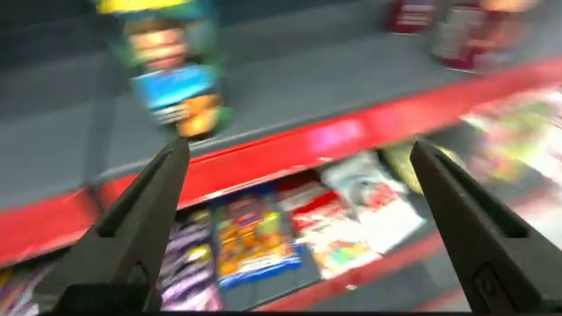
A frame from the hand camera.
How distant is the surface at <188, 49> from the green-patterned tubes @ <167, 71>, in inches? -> Looks like 0.8 in.
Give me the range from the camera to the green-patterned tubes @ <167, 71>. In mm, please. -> The camera is 200 mm from the green-patterned tubes @ <167, 71>.
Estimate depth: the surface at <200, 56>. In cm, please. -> Roughly 20.6 cm from the viewpoint.
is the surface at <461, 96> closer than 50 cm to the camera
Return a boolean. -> True
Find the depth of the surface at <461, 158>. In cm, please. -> It's roughly 73.3 cm from the lens.
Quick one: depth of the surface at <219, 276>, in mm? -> Close to 552 mm.
